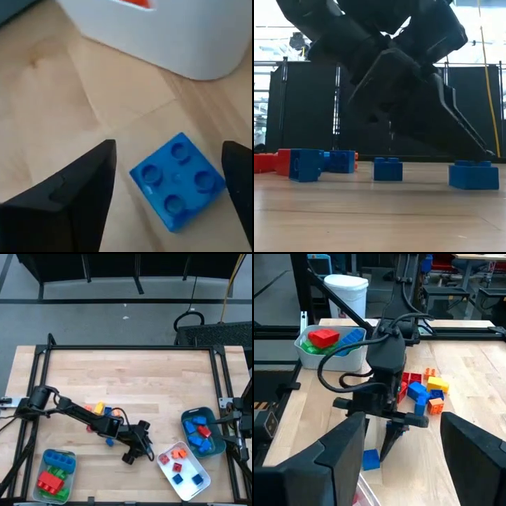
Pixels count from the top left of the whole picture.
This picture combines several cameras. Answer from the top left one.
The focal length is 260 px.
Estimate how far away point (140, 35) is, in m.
0.14
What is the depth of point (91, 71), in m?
0.17
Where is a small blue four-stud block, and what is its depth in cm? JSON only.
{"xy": [177, 180], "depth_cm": 11.9}
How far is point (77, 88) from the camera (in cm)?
17.1
